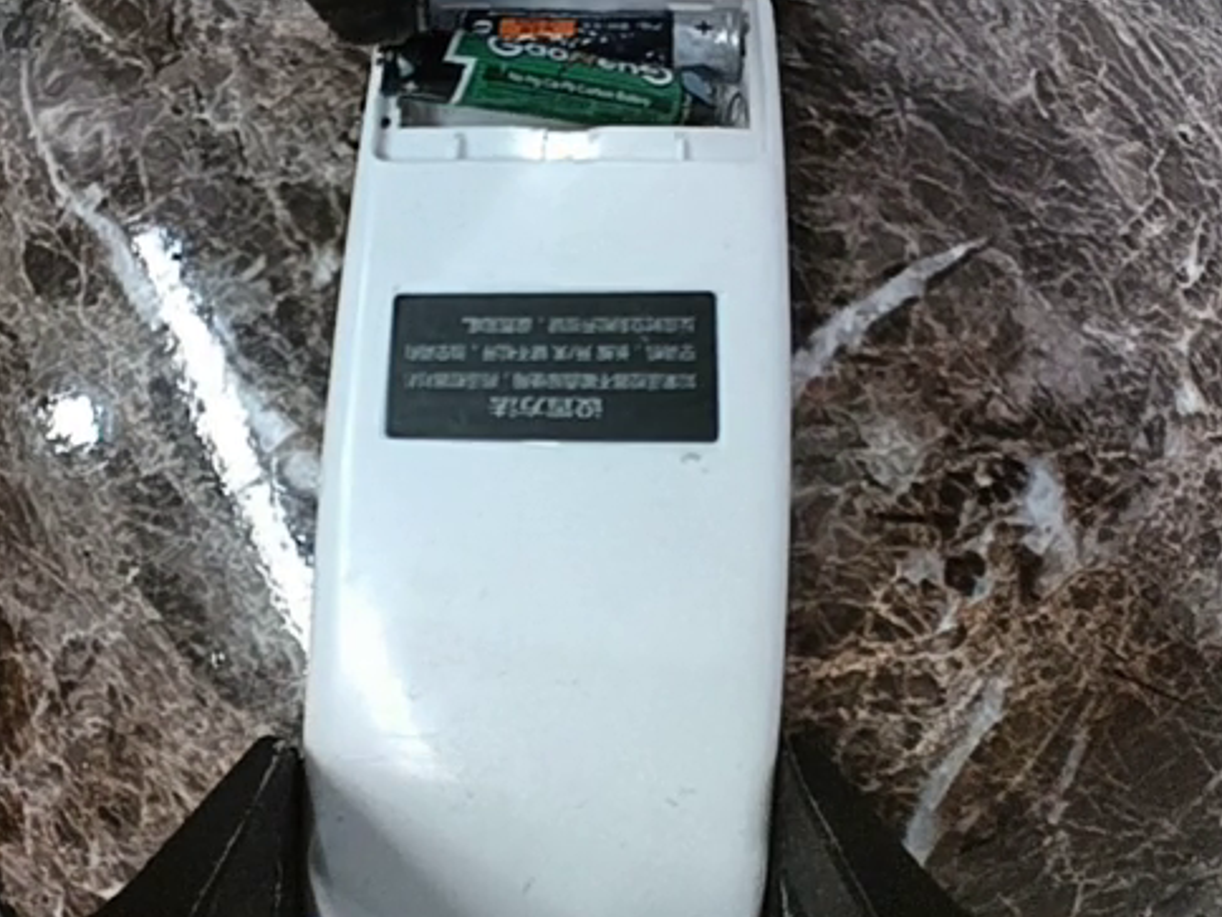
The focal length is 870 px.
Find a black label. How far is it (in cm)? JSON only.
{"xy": [516, 367], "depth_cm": 9.5}
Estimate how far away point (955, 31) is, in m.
0.12
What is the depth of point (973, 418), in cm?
10.6
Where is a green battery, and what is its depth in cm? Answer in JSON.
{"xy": [549, 82], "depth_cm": 10.7}
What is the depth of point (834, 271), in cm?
11.3
